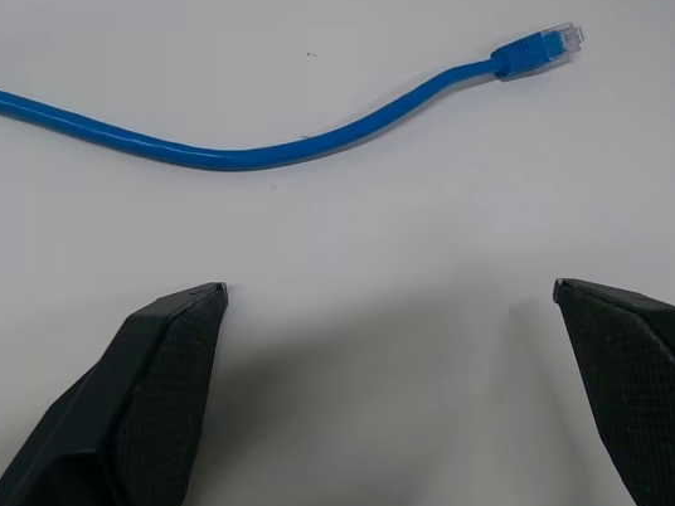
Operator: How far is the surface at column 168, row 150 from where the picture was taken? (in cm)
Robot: Roughly 11.0 centimeters from the viewpoint.
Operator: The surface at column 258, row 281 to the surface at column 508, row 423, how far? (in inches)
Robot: That's roughly 2.4 inches.
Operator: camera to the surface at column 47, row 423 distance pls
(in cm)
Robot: Close to 6.1 centimeters.
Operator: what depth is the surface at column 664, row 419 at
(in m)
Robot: About 0.067 meters.
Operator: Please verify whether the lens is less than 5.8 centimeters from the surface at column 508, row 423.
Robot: no
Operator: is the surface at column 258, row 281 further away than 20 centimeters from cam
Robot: no
